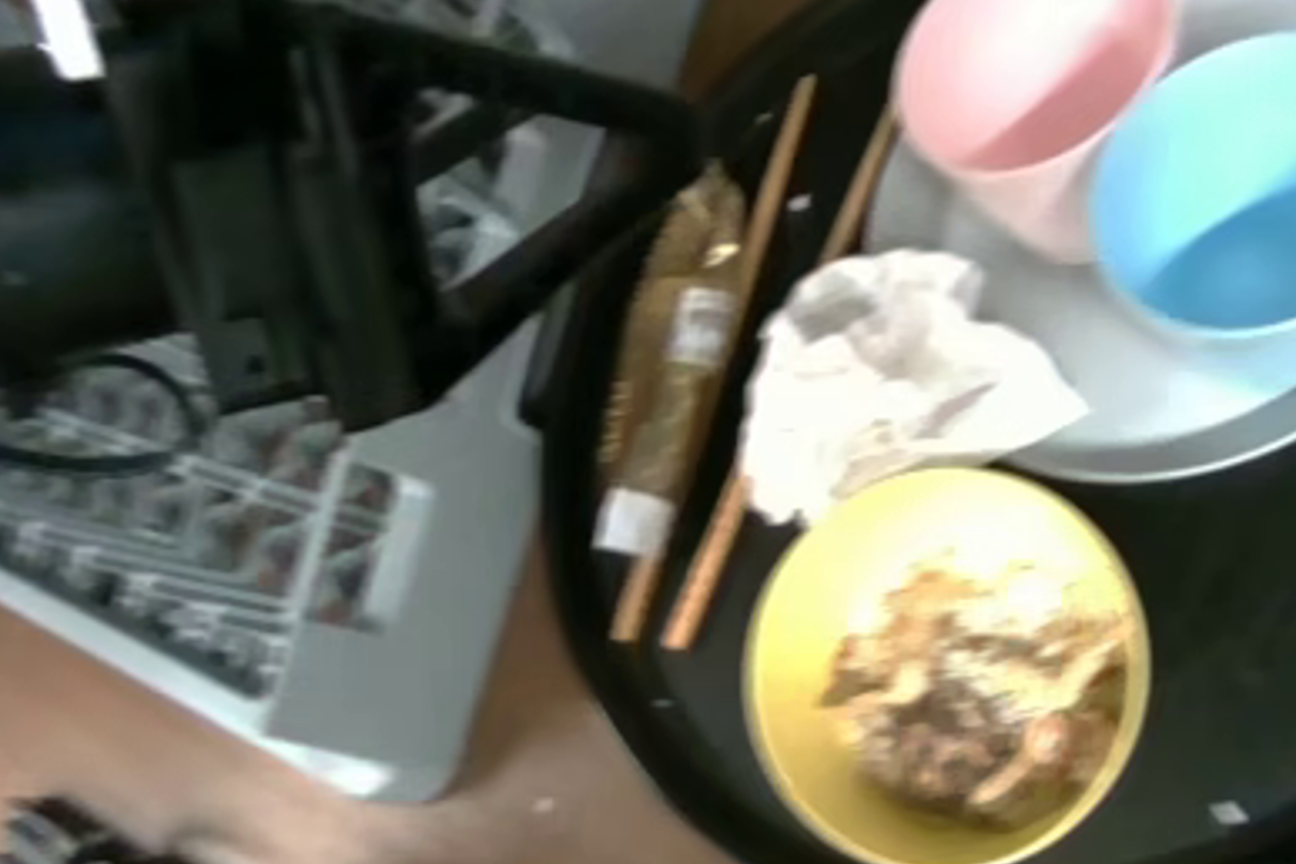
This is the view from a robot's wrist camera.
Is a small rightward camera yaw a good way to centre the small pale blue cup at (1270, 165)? yes
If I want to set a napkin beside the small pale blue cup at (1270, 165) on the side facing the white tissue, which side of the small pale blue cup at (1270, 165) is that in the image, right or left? left
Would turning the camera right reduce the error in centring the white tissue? yes
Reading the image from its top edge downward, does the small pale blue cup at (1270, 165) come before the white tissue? yes
